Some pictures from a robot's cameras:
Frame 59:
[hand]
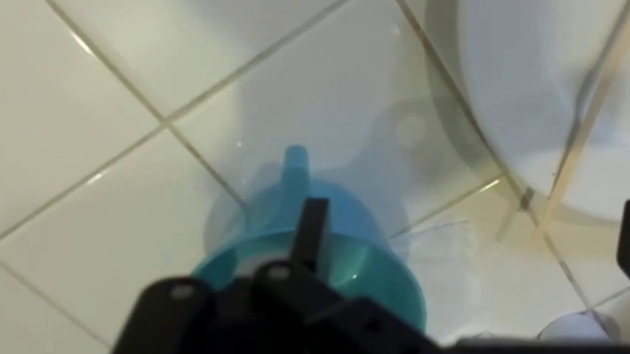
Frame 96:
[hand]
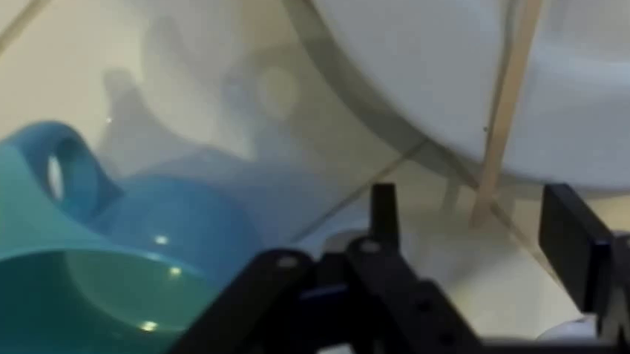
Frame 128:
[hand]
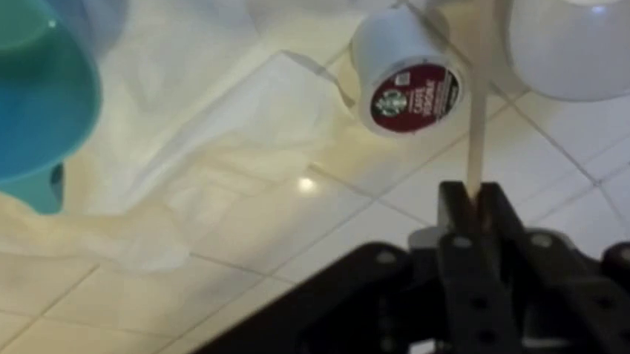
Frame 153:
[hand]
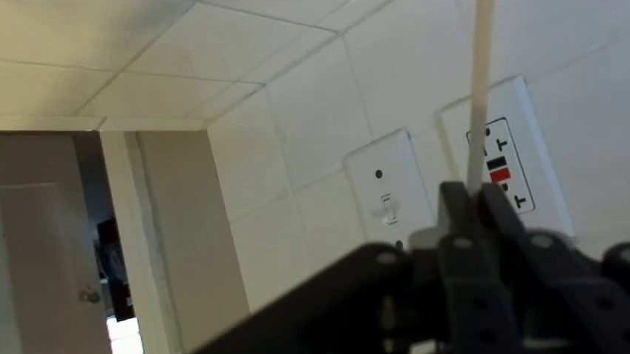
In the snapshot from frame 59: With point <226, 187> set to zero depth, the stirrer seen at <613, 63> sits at -40 mm.
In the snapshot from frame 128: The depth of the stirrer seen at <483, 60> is 168 mm.
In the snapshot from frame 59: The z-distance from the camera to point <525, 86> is 217 mm.
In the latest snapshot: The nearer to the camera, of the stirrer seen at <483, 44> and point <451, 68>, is the stirrer seen at <483, 44>.
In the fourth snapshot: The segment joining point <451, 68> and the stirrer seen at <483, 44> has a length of 250 mm.
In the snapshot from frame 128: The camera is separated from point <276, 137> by 283 mm.
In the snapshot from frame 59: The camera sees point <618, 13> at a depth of 212 mm.
